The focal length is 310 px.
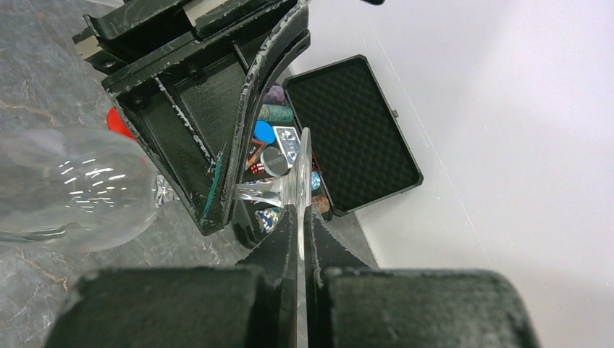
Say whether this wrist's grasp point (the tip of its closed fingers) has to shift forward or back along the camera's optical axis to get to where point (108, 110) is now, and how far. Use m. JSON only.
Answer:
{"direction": "forward", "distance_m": 0.321}

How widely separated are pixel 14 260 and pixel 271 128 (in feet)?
1.353

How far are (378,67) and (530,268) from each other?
529 millimetres

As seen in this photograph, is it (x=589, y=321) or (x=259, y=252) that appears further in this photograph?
(x=589, y=321)

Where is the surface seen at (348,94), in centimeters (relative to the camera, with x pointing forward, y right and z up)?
(71.9, 9.9, 18.5)

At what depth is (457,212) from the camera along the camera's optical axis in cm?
67.4

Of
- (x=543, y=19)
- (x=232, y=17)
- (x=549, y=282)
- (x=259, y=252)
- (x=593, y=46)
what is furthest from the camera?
(x=549, y=282)

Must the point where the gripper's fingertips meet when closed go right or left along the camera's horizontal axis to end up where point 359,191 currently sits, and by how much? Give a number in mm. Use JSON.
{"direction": "right", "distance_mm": 118}

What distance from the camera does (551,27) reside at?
539 mm

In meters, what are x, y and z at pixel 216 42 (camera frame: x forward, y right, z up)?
(0.140, -0.040, 0.060)

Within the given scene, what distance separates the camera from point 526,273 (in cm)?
60.6

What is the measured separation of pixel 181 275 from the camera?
0.111ft

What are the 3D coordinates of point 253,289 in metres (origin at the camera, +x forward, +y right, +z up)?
(0.035, -0.006, -0.013)

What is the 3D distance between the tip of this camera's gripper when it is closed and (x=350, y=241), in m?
0.612

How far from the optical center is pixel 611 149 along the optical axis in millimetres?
512

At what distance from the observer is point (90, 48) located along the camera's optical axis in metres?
0.123

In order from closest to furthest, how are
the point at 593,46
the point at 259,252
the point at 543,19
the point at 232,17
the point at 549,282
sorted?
the point at 259,252 < the point at 232,17 < the point at 593,46 < the point at 543,19 < the point at 549,282

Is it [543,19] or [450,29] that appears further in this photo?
[450,29]

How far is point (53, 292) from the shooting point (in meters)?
0.345

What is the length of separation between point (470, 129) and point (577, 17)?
0.773ft

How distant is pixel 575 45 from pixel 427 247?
46.8cm

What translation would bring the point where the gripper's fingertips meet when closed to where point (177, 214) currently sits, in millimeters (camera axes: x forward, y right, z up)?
(327, -195, -44)

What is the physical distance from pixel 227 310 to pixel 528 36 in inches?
28.28

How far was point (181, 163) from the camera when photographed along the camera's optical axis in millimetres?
158

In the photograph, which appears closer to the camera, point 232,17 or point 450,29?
point 232,17

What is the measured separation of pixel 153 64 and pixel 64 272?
34.3 cm

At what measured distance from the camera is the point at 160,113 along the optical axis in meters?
0.156
